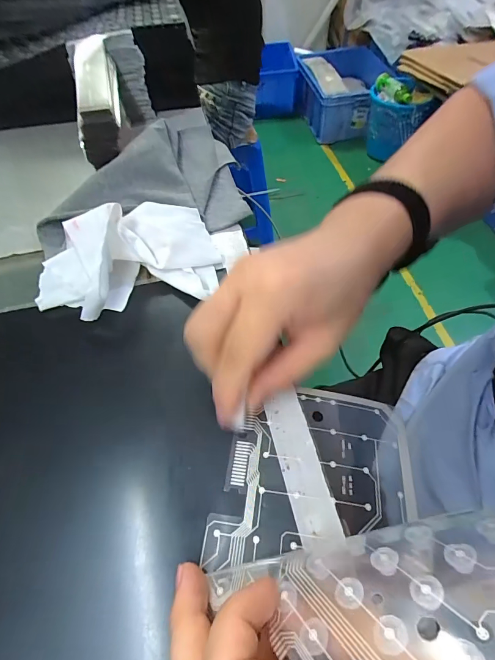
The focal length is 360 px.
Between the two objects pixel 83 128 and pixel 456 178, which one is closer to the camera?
pixel 456 178

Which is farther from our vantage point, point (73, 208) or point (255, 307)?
point (73, 208)

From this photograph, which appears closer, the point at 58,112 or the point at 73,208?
the point at 73,208

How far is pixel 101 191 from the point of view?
324 millimetres

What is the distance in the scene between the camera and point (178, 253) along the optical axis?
0.913ft

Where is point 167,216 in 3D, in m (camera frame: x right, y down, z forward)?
(-0.066, -0.093, 0.290)

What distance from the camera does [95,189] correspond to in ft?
1.059

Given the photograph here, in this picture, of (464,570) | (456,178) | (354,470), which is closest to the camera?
(464,570)

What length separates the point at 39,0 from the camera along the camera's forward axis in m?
0.479

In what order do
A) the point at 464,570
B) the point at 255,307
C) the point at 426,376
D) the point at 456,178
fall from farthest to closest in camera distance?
the point at 426,376, the point at 456,178, the point at 255,307, the point at 464,570

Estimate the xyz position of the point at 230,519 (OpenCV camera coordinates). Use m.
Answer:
(-0.009, 0.099, 0.186)

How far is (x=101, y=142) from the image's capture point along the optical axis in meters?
0.336

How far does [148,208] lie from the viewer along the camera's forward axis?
0.944ft

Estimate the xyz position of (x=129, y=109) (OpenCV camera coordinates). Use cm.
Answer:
(-13.8, -25.7, 41.4)

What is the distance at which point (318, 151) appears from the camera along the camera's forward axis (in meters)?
2.126

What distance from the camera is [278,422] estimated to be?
214 millimetres

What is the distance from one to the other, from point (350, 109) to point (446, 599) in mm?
2486

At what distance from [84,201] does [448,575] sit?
1.158 ft

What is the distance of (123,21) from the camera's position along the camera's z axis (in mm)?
377

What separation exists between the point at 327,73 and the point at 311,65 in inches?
4.44

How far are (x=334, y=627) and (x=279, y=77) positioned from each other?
8.506 feet

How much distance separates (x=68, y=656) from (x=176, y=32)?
2.076 feet

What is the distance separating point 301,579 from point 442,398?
0.283 m
